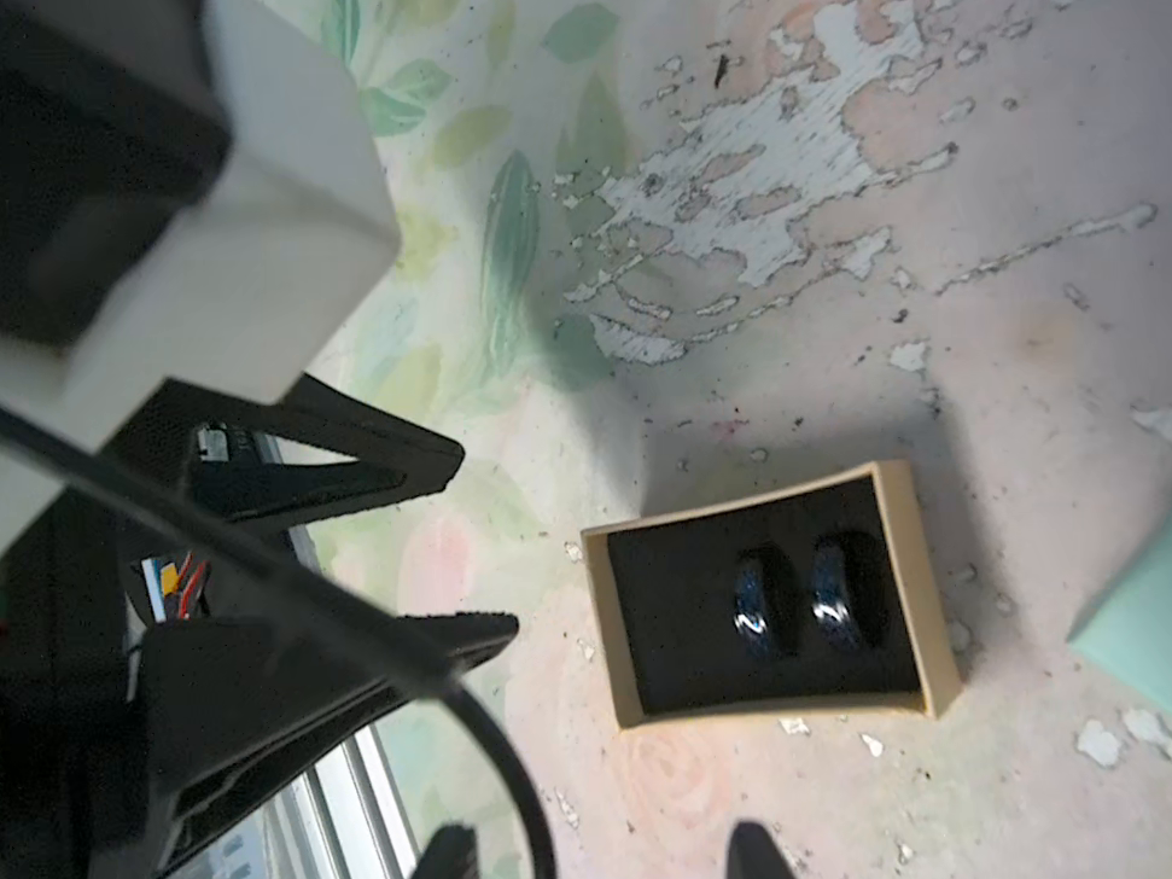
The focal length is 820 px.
> How much length does the brown box near (879, 479) have?
a: 5.5 inches
b: 3.2 inches
b
> what is distance between the black foam insert near (678, 560) and the tan box near (911, 586)
a: 2.2 inches
b: 1.1 inches
a
